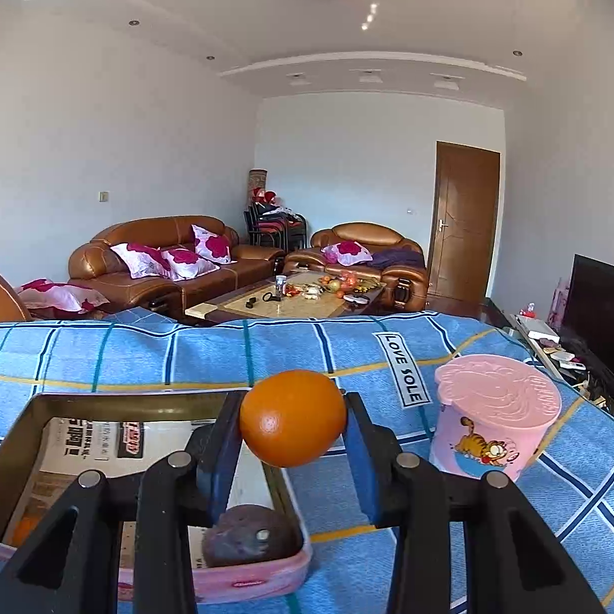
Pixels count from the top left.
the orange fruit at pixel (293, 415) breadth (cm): 3.9
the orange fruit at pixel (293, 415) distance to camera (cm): 10.2
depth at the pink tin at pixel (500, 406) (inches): 6.4
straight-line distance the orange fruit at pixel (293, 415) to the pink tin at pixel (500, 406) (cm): 15.2
